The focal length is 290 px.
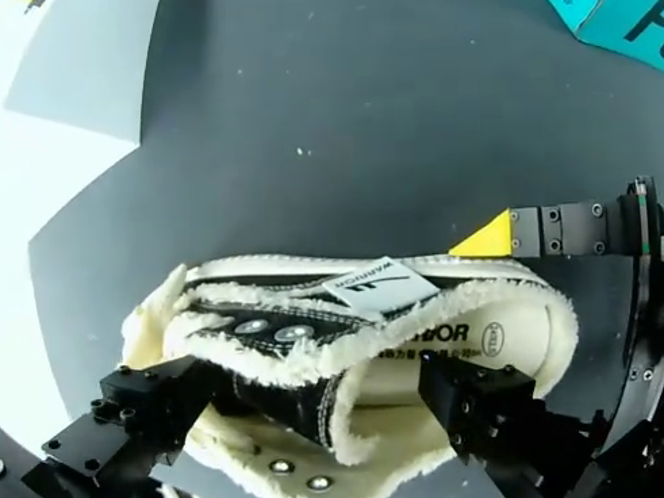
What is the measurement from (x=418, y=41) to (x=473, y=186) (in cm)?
10.5

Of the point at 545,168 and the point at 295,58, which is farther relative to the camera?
the point at 295,58

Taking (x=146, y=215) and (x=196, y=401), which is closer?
(x=196, y=401)

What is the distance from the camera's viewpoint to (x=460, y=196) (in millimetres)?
148

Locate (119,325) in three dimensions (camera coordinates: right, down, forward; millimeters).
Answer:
(-205, 73, 214)

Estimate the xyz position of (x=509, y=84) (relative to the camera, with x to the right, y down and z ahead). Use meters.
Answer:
(0.116, -0.106, 0.136)

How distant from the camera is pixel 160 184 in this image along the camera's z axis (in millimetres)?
195

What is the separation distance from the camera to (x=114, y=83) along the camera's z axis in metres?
0.16

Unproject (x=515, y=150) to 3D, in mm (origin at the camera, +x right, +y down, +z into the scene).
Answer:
(111, -59, 139)

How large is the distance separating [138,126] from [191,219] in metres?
0.12

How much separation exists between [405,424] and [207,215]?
0.18 metres

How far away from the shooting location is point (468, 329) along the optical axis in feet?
0.41

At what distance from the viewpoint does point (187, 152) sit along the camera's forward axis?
189 millimetres

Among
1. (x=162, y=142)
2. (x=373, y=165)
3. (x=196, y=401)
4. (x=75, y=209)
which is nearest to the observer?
(x=196, y=401)

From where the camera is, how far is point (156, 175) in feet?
0.65

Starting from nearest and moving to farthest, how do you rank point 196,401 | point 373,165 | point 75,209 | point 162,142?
point 196,401, point 373,165, point 162,142, point 75,209

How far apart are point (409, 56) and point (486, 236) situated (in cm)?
12.5

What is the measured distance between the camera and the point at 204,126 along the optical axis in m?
0.18

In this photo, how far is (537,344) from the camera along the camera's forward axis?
10.8 centimetres

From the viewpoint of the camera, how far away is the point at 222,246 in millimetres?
182

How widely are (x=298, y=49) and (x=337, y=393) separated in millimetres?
208

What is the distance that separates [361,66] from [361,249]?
11.8cm

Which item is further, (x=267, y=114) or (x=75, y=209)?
(x=75, y=209)
